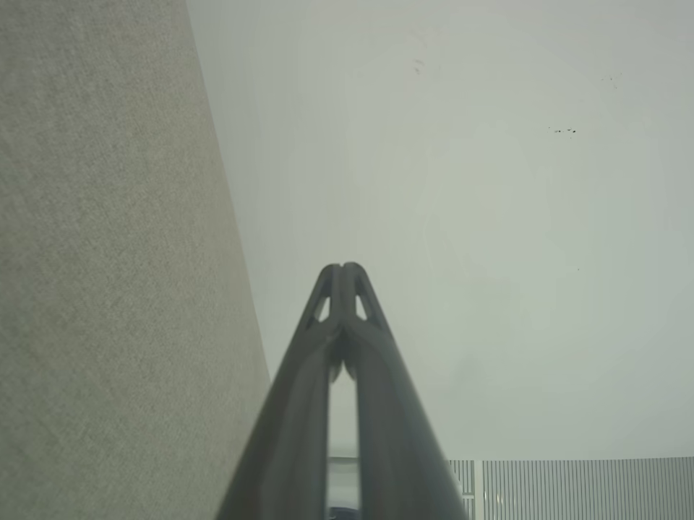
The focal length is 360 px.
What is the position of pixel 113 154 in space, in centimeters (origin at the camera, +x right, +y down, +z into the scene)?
(-13.2, -6.0, 19.7)

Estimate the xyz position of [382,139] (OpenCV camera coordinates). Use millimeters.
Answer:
(60, -202, 579)

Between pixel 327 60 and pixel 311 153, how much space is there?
0.485 feet

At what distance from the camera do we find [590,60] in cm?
48.3

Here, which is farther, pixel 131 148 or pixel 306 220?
pixel 306 220

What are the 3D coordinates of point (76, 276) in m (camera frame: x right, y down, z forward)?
(-0.135, 0.008, 0.176)

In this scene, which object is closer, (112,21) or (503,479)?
(112,21)

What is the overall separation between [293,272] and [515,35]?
0.575 m

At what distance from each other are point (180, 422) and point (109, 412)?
0.281 ft

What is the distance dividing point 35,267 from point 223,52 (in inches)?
18.66

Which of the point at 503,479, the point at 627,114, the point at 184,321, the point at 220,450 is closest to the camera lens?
the point at 184,321

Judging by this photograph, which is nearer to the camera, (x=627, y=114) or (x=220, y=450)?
(x=220, y=450)

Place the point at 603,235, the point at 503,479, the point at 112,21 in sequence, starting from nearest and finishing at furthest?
the point at 112,21
the point at 603,235
the point at 503,479

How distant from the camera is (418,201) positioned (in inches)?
25.40

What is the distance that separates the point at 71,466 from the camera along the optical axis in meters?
0.178

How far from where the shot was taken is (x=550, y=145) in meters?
0.551

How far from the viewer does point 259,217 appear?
682mm

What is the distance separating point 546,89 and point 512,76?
2.29 inches

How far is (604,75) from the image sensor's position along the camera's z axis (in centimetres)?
48.6

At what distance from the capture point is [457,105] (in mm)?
540

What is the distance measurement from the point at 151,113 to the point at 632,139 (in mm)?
659

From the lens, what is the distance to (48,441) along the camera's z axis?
0.164 meters

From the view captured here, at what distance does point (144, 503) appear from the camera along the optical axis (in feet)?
0.780
